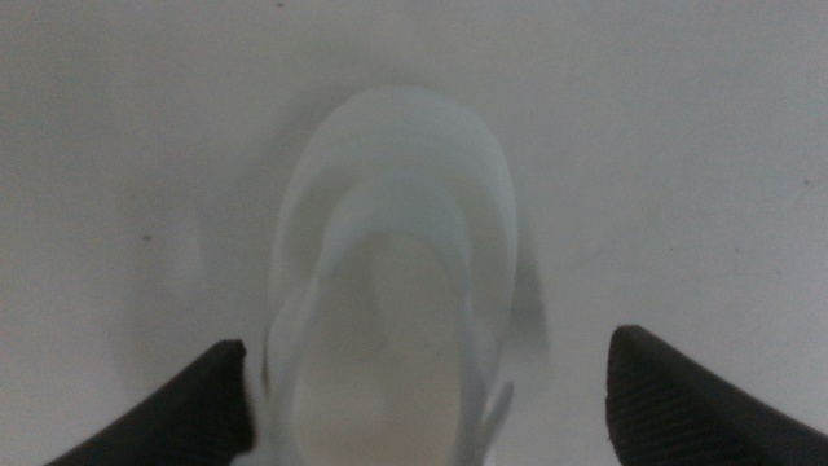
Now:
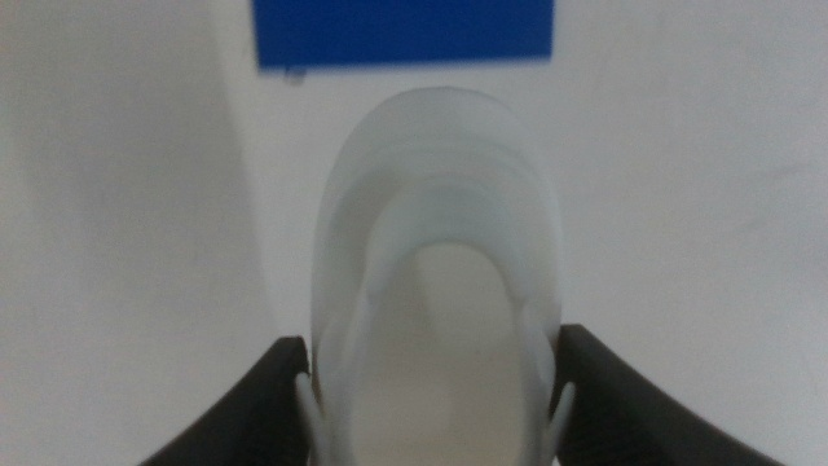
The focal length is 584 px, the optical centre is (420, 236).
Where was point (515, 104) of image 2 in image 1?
out of view
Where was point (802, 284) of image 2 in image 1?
out of view
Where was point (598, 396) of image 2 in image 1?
on the gripper
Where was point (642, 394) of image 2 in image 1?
on the gripper
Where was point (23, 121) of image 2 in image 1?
out of view
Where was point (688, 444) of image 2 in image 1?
on the gripper
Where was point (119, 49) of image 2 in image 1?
out of view
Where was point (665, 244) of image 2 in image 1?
out of view
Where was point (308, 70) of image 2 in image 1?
out of view
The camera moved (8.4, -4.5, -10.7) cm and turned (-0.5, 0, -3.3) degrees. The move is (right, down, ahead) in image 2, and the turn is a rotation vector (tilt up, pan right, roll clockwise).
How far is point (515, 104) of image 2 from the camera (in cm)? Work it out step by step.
Match in image 1: out of view, so can't triangulate
Estimated depth ~ 21.0 cm
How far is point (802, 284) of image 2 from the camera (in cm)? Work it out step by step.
Match in image 1: out of view, so can't triangulate
Estimated depth ~ 22.3 cm
